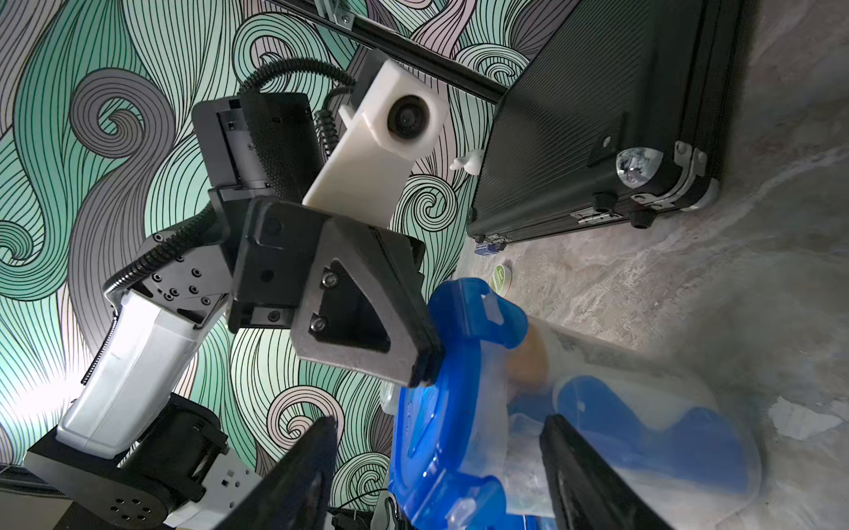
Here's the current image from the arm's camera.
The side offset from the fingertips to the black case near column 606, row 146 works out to 108 mm right.
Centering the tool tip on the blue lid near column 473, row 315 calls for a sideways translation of 14 mm right.
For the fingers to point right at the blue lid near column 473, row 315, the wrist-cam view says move up.
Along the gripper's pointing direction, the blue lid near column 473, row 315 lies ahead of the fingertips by 26 mm.
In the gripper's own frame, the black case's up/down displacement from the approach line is 65 mm up.
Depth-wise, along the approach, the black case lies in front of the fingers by 137 mm.
